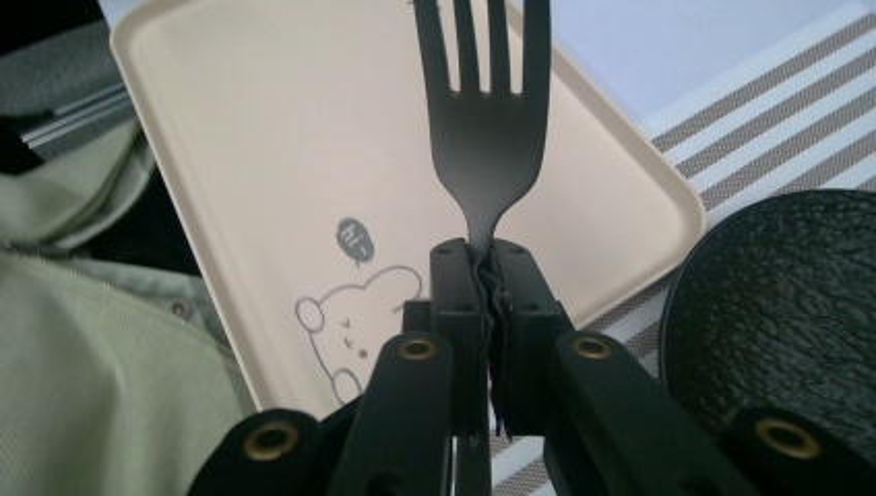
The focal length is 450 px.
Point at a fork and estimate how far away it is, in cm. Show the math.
Location: (488, 125)
Edge pixels: (430, 131), (545, 124)
Span in the image = √((545 - 430)² + (131 - 124)²) = 115 px
Physical span ≈ 2.6 cm
Distance from the camera = focal length × physical span / span in the image = 450 × 2.6 / 115 = 10.2 cm
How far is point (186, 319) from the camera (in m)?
0.292
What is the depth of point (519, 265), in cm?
9.4
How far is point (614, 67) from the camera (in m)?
0.312
